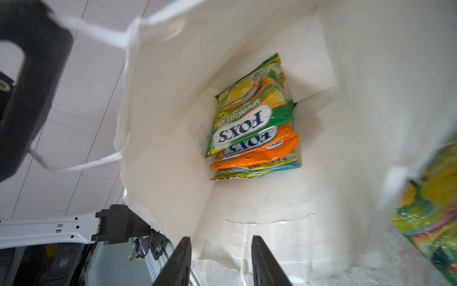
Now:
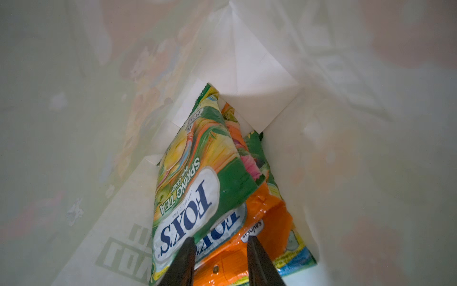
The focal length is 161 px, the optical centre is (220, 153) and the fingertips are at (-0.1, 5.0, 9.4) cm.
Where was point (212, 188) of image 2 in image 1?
[266, 115]
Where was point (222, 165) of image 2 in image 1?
[275, 106]
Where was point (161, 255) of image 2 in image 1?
[219, 142]
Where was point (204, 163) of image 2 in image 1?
[264, 102]
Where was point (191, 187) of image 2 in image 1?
[249, 113]
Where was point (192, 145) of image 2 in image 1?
[257, 91]
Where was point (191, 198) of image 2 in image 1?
[247, 118]
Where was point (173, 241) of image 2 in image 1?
[229, 137]
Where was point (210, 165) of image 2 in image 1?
[268, 104]
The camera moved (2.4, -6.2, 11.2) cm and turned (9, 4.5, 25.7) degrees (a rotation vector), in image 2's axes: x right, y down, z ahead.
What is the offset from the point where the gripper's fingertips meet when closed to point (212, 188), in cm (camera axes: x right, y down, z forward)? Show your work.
Match in image 1: (266, 115)
Lens distortion: small, but non-square pixels can throw off triangulation
Depth by eye ≈ 12.3 cm
Right of the camera ≈ -0.6 cm
Down from the camera ≈ 2.5 cm
From the fingertips = (right, down, depth) − fingertips = (-0.6, 2.5, 12.3) − (-0.1, 5.0, 9.4) = (-0.5, -2.5, 2.9) cm
Would the fingertips close on that exact spot? no
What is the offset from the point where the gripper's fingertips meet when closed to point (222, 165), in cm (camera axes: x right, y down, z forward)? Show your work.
Match in image 1: (275, 106)
Lens distortion: small, but non-square pixels can throw off triangulation
Depth by eye ≈ 12.4 cm
Right of the camera = (x − centre x) × depth / focal length = (222 − 220) × 12.4 / 161 = 0.2 cm
Down from the camera = (y − centre y) × depth / focal length = (165 − 153) × 12.4 / 161 = 0.9 cm
From the fingertips = (right, down, depth) − fingertips = (0.2, 0.9, 12.4) − (-0.1, 5.0, 9.4) = (0.3, -4.1, 3.0) cm
Would the fingertips close on that exact spot? no
